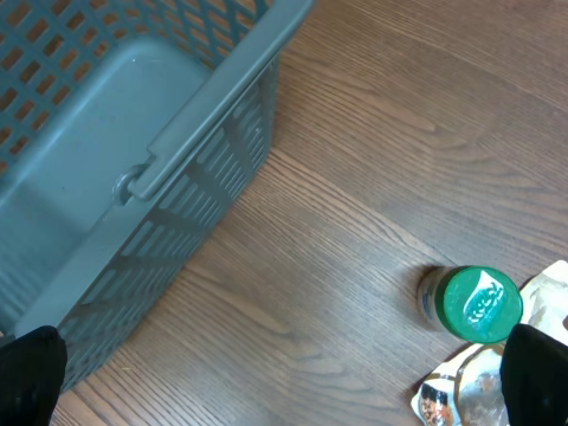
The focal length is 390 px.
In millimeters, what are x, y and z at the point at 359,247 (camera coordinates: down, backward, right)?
(39, -427, 83)

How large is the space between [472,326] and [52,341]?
12.71 inches

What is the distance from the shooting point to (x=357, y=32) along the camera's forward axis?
0.472 meters

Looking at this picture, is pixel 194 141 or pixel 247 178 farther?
pixel 247 178

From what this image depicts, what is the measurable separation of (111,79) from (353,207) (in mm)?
318

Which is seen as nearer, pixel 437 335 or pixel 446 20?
pixel 437 335

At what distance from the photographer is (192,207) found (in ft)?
0.975

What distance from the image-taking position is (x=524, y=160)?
1.422 ft

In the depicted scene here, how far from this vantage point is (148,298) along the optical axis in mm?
370

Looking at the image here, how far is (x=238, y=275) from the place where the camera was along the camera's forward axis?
430 mm

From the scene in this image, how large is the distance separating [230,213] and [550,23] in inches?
17.27

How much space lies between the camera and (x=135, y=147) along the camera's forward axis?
0.429m

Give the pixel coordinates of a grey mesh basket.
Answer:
(69,178)

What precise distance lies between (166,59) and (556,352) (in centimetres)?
46.5

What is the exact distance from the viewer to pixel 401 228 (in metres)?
0.428

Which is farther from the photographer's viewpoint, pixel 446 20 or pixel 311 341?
pixel 446 20

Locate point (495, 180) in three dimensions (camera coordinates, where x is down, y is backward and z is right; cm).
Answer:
(-3.6, -43.1, 23.4)

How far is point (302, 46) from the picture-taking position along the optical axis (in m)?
0.473
